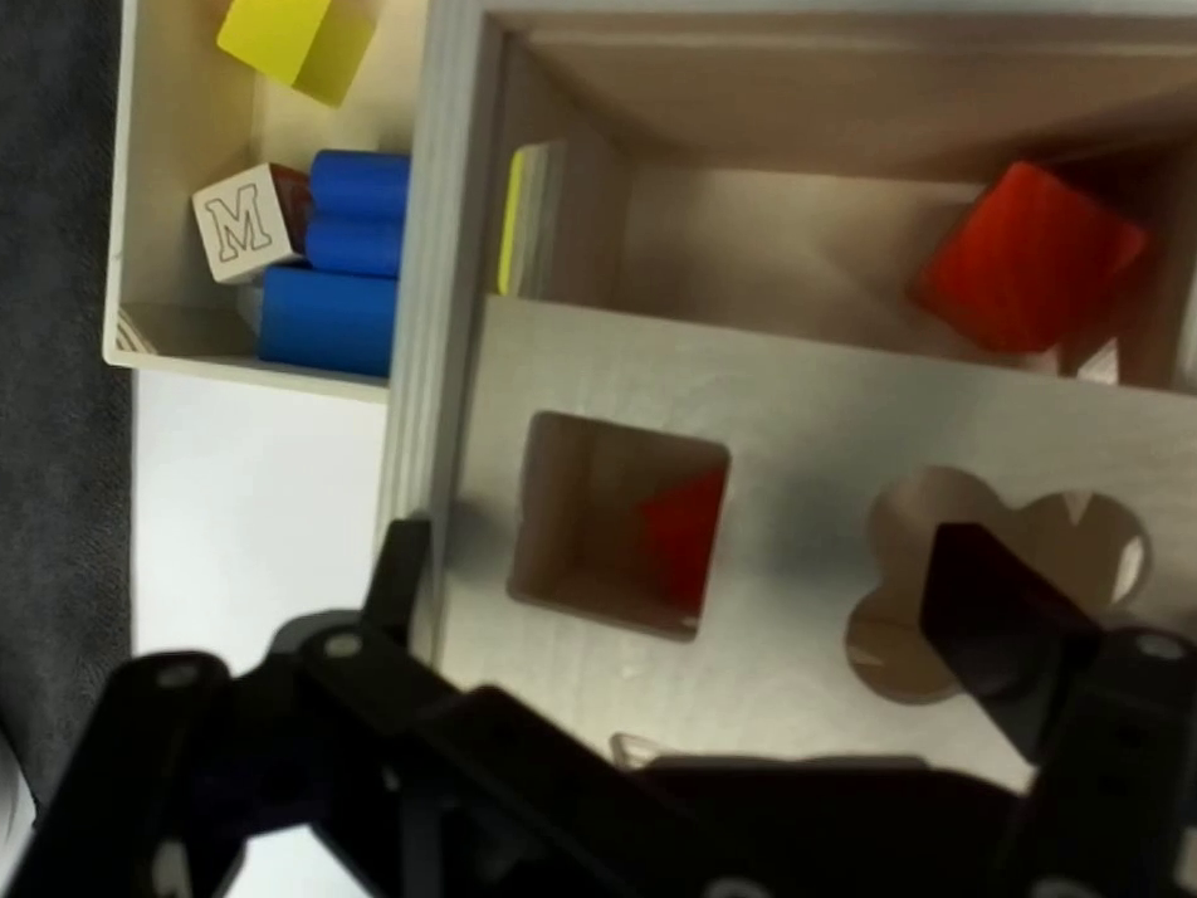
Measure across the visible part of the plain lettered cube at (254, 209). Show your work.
Real size ≈ 3.0 cm
Endpoints: (244, 173), (270, 265)
Size in the image = √((270 − 244)² + (265 − 173)²) = 96 px
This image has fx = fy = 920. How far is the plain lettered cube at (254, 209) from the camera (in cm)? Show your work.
Distance from the camera = focal length × real size / size in the image = 920 × 3.0 / 96 = 28.8 cm
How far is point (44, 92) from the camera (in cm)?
33.4
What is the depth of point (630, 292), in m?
0.279
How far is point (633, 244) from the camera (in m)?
0.277
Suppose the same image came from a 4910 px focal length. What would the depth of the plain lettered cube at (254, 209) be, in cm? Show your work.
Distance from the camera = focal length × real size / size in the image = 4910 × 3.0 / 96 = 153.4 cm
